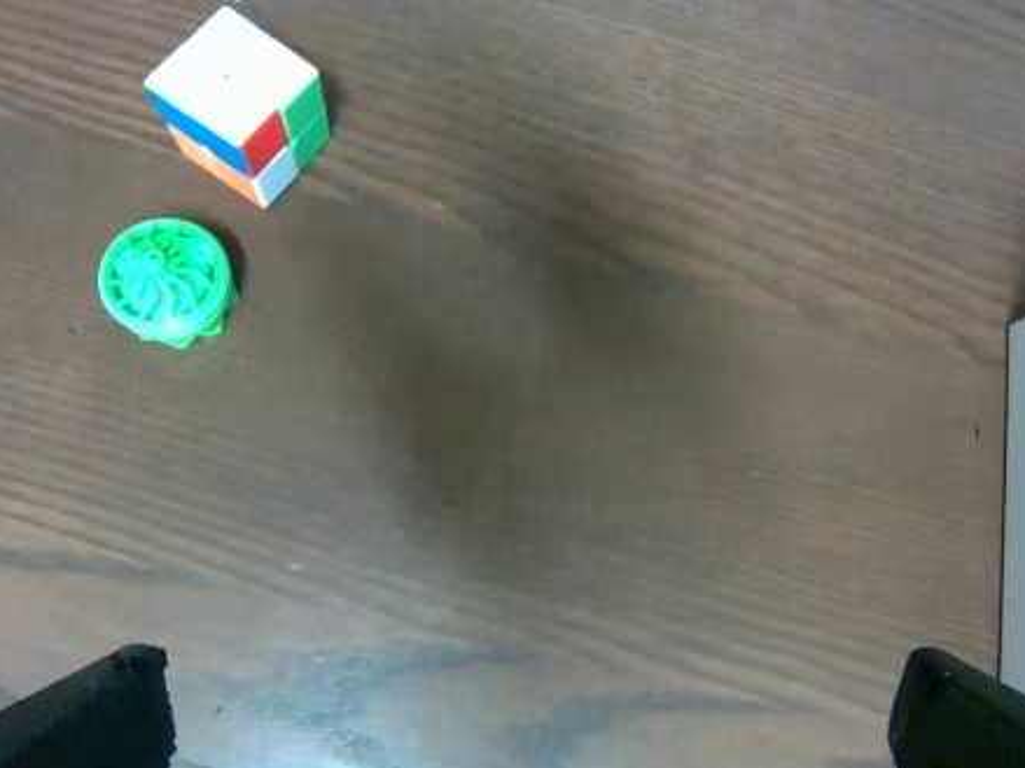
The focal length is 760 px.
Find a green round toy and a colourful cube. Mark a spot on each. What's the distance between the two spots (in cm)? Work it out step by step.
Green round toy: pixel (166, 283), depth ≈ 31.0 cm
Colourful cube: pixel (232, 89), depth ≈ 30.6 cm
Offset in the image plane ≈ 8.3 cm
Depth offset = 31.0 - 30.6 = 0.4 cm
Total distance = √(offset in the image plane² + depth offset²) = √(8.3² + 0.4²) = 8.3 cm
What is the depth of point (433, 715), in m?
0.309
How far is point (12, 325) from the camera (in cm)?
32.5
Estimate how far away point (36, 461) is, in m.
0.314
